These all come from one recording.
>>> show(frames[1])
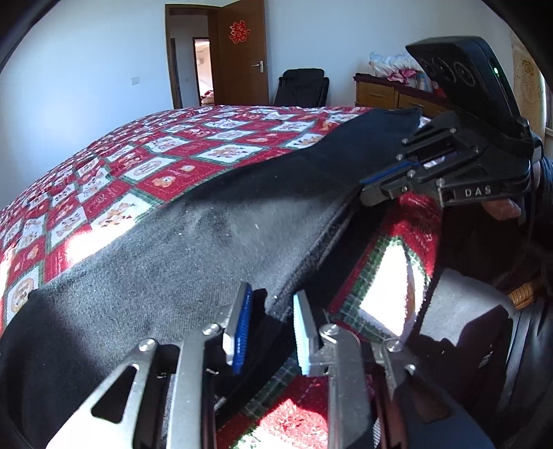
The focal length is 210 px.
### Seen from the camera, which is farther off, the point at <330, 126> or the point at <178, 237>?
The point at <330, 126>

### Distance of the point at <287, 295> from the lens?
4.9 inches

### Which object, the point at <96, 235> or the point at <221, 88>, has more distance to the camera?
The point at <221, 88>

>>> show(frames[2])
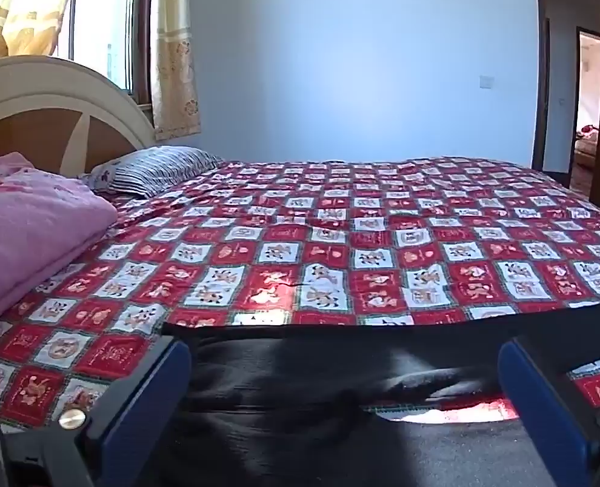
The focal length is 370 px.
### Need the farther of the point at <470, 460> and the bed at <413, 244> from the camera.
The bed at <413, 244>

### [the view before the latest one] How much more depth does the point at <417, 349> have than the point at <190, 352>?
2.6 inches

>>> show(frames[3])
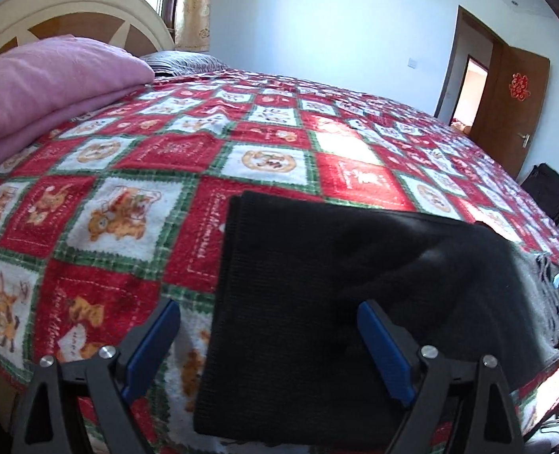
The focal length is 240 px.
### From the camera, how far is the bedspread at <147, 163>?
7.5 inches

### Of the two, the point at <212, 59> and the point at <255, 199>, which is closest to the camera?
The point at <255, 199>

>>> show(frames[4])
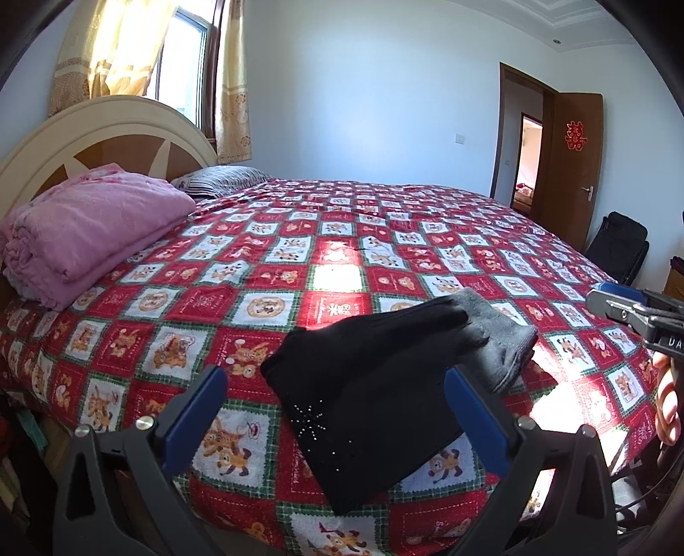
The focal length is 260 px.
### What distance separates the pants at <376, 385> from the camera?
8.7 inches

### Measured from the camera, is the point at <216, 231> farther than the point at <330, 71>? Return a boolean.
False

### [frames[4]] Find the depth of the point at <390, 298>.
14.8 inches

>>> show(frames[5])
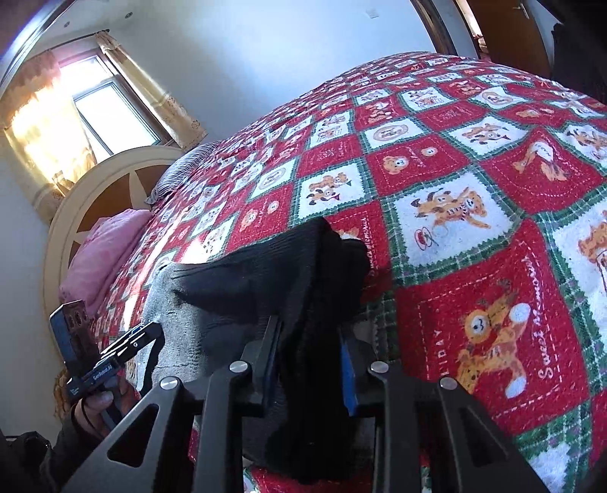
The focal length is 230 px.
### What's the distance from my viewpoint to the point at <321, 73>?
66.1 inches

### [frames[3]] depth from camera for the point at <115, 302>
4.2 inches

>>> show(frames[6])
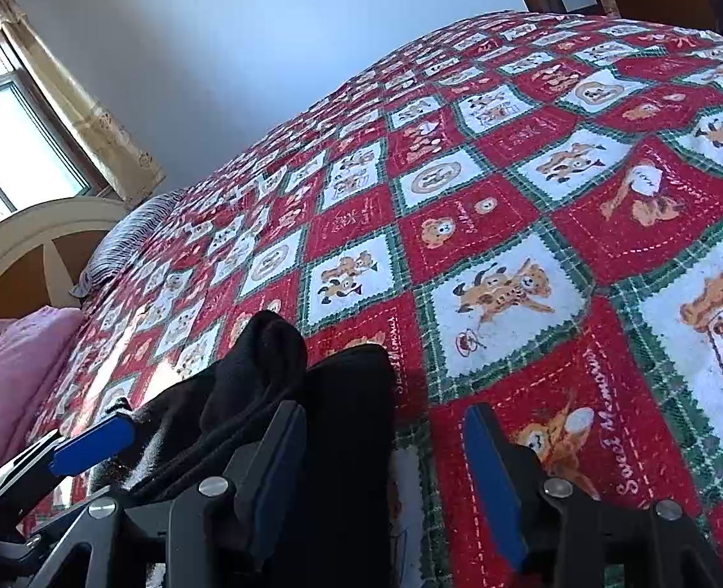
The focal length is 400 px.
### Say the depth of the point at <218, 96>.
83.8 inches

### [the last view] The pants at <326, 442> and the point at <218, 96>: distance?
99.2 inches

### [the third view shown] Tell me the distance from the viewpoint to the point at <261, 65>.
74.7 inches

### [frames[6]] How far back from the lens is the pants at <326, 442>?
6.2 inches

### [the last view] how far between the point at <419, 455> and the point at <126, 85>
110.7 inches

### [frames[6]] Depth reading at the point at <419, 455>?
6.2 inches

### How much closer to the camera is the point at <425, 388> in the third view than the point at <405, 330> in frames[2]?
17.8 inches

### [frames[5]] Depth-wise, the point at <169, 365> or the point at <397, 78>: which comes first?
The point at <169, 365>

